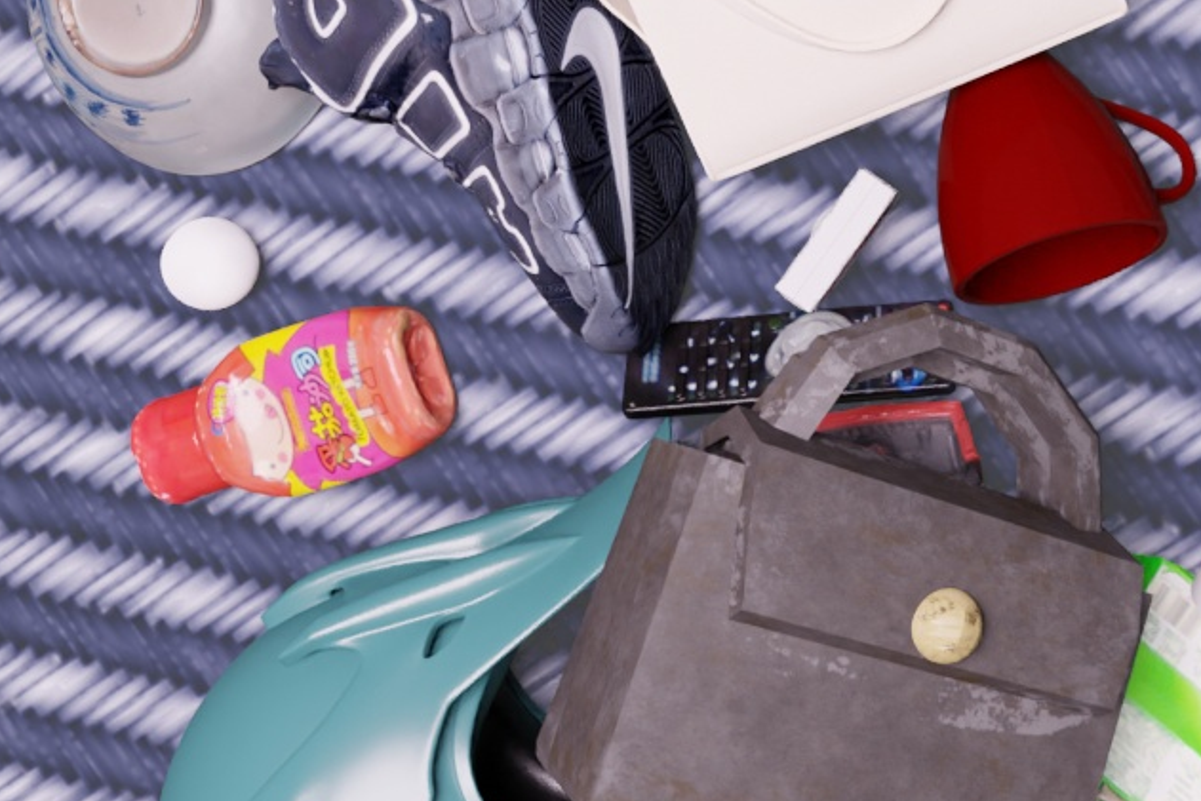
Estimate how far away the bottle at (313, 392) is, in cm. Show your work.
Edge pixels: (137, 464), (446, 361)
Real size ≈ 14.1 cm
Size in the image = √((446 − 137)² + (464 − 361)²) = 326 px
Focal length ≈ 1750 px
Distance from the camera = focal length × real size / size in the image = 1750 × 14.1 / 326 = 75.7 cm
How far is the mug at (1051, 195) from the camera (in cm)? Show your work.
Edge pixels: (937, 179), (1196, 179)
Real size ≈ 10.3 cm
Size in the image = 1196 − 937 = 259 px
Distance from the camera = focal length × real size / size in the image = 1750 × 10.3 / 259 = 69.6 cm
